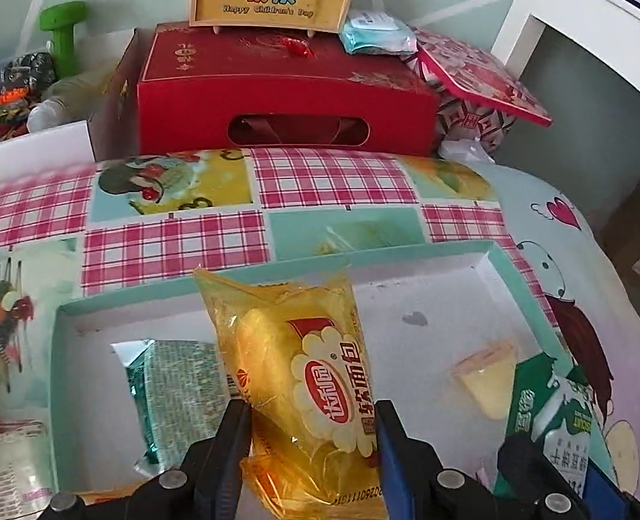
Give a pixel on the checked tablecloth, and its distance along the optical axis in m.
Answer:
(164, 252), 0.224 m

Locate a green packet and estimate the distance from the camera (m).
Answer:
(176, 390), 0.143 m

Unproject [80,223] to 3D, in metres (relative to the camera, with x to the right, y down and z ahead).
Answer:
(-0.166, -0.032, 0.220)

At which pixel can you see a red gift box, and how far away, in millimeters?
(285, 95), 354 millimeters

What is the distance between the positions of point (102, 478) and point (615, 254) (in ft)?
5.624

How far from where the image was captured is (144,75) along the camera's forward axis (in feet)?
1.016

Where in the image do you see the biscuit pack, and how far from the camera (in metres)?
(556, 420), 0.122 metres

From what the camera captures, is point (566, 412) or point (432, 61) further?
point (432, 61)

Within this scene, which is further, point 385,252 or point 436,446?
point 385,252

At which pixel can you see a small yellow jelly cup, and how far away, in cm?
[487, 384], 18.7 cm

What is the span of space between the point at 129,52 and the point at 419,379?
50.6 centimetres

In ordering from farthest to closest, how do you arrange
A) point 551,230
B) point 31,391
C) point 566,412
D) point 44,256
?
1. point 551,230
2. point 44,256
3. point 31,391
4. point 566,412

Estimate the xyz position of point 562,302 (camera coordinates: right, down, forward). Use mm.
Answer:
(210, 29, 270)

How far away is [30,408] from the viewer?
0.150 m

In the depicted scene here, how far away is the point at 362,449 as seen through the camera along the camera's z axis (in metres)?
0.094

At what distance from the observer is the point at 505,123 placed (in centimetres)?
51.6

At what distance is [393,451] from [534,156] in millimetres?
1006

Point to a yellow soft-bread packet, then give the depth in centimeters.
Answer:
[294,384], 9.8 centimeters

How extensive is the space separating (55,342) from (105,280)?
61 mm

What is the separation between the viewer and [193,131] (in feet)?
1.115

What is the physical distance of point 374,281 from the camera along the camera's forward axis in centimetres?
24.2

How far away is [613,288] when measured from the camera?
12.19 inches

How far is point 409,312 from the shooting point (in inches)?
9.25
